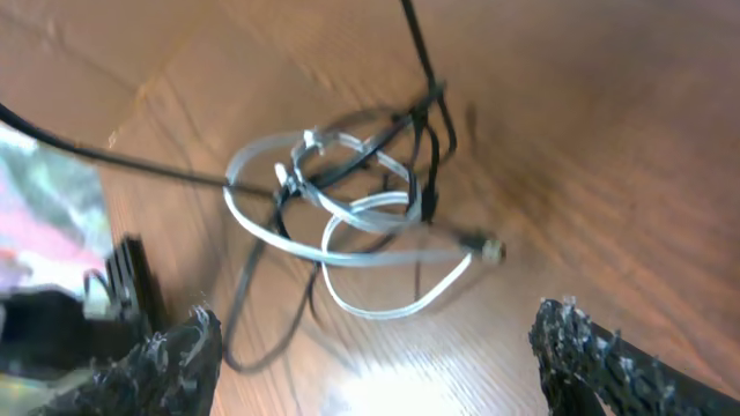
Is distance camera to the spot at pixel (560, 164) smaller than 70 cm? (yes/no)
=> yes
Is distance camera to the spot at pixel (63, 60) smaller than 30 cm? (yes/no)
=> no
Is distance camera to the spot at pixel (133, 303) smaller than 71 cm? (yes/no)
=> yes
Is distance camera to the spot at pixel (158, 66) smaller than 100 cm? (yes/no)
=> yes
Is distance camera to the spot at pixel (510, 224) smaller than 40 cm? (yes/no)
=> yes
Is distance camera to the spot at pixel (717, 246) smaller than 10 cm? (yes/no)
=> no
